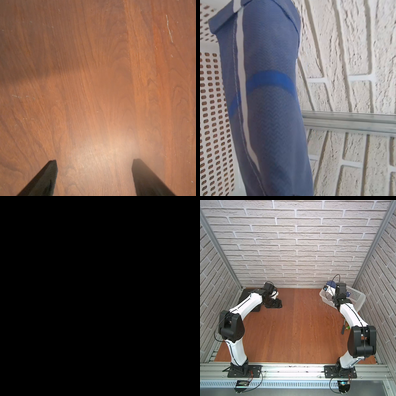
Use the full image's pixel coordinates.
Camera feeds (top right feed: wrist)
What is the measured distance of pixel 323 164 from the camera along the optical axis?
0.404 meters

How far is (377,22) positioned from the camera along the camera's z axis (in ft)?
0.953

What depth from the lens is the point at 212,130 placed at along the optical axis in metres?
0.305

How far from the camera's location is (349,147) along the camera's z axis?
416 mm

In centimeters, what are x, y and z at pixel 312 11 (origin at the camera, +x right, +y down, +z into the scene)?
(2.2, -13.1, 30.9)

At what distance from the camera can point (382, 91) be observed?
14.68 inches

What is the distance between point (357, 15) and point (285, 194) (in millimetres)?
285

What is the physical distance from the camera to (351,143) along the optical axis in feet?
1.380

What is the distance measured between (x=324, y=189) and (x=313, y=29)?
0.286m

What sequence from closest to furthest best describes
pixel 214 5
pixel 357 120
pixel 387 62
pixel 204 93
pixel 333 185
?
pixel 214 5 → pixel 204 93 → pixel 387 62 → pixel 333 185 → pixel 357 120

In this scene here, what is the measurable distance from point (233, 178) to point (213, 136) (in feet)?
0.319

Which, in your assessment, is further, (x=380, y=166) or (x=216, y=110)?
(x=380, y=166)

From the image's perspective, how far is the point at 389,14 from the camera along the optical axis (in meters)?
0.278

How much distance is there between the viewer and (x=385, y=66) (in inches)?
13.18

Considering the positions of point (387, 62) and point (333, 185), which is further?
point (333, 185)

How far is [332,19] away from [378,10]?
6.8 centimetres

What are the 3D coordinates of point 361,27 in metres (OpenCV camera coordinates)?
(0.100, -0.104, 0.303)
